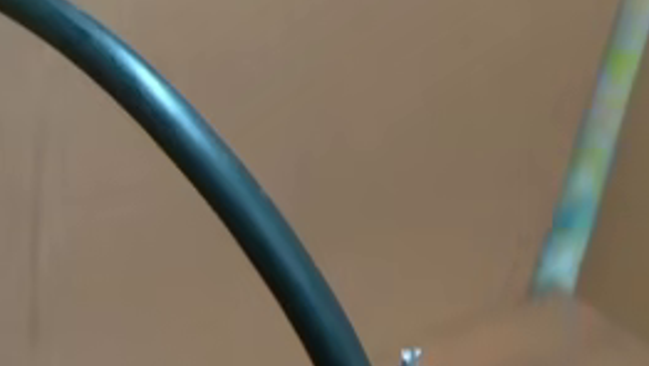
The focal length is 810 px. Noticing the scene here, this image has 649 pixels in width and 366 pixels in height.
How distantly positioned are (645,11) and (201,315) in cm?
65.0

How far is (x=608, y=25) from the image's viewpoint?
37.67 inches

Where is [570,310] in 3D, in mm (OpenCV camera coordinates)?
(344, 177, 1112)

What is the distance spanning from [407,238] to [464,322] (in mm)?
216

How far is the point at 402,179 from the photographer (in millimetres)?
844

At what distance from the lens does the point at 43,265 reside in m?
0.639

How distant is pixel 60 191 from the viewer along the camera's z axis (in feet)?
2.028

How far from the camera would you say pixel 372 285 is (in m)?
0.891

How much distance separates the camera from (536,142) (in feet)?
3.179

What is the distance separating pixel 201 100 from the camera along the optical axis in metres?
0.647

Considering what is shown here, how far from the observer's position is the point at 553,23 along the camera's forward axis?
88.5 centimetres

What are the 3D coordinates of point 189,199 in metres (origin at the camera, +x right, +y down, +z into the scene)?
(-0.112, 0.012, 0.694)

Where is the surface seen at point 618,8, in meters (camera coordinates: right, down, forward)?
(0.365, -0.216, 0.959)

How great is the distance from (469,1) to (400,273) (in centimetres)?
31.6

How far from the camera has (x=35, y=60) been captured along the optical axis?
561mm

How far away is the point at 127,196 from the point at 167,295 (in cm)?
11.5
